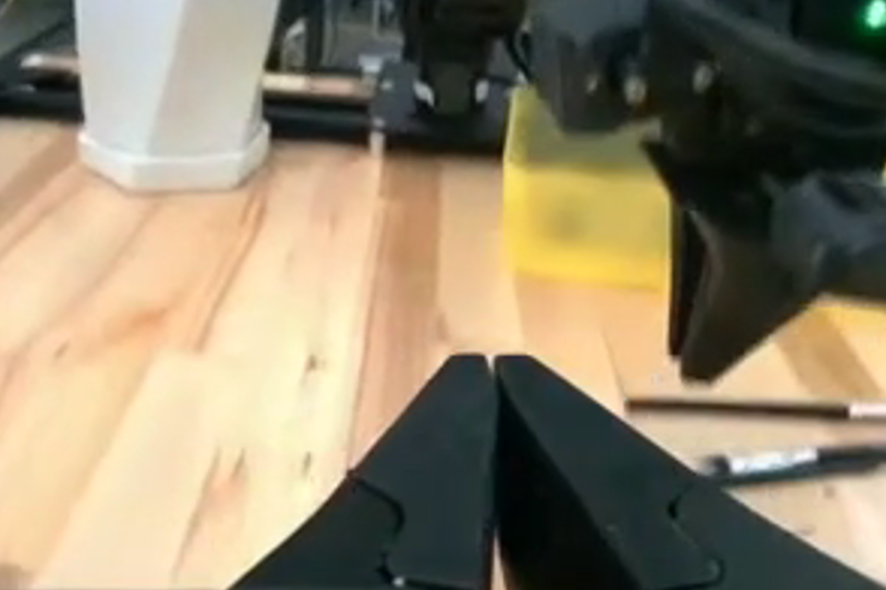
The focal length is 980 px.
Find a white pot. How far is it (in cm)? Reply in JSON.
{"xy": [176, 40], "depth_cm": 60.4}
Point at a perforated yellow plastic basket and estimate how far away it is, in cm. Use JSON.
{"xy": [583, 203], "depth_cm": 54.3}
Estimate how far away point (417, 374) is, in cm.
46.6
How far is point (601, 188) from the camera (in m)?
0.537
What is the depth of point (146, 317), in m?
0.497
